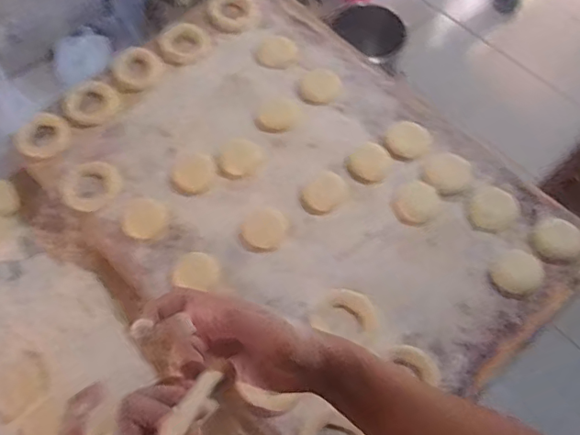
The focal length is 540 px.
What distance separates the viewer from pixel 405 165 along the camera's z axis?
66.4 cm

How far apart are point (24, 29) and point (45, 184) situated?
1.500 m

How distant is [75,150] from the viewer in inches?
25.48

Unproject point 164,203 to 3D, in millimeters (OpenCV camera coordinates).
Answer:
(-146, -17, 614)

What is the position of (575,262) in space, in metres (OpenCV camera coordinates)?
(0.321, 0.052, 0.636)

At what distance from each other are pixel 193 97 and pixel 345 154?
21.3cm

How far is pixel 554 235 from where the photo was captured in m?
0.639

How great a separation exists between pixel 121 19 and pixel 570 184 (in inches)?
64.80

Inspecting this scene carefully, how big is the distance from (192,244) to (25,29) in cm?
164.0

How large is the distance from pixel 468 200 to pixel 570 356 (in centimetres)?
121.6

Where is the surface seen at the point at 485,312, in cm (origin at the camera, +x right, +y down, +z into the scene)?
(20.6, 10.1, 58.6)

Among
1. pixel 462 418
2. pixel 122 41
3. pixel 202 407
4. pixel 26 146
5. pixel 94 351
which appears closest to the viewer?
pixel 202 407

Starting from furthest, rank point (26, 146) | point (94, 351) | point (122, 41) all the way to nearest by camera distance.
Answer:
point (122, 41)
point (26, 146)
point (94, 351)

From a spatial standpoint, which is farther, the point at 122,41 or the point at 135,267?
the point at 122,41

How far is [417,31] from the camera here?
2.597 m

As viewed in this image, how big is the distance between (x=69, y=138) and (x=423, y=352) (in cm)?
48.5

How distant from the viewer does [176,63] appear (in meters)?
0.716

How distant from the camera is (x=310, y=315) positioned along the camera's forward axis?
0.566m

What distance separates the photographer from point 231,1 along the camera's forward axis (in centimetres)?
78.5

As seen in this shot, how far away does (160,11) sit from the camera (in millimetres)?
1773

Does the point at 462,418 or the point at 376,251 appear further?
the point at 376,251

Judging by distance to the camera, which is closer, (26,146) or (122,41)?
(26,146)

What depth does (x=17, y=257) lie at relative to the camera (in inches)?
24.71
